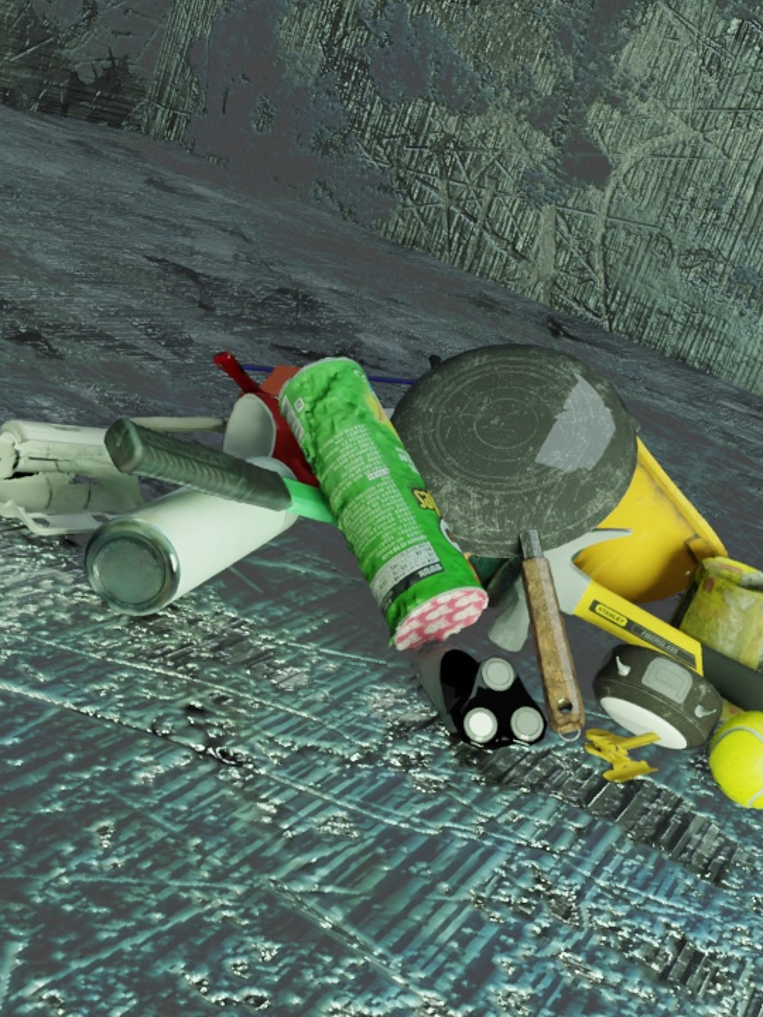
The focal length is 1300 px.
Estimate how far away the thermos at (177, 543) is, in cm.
92.5
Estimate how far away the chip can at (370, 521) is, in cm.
93.8
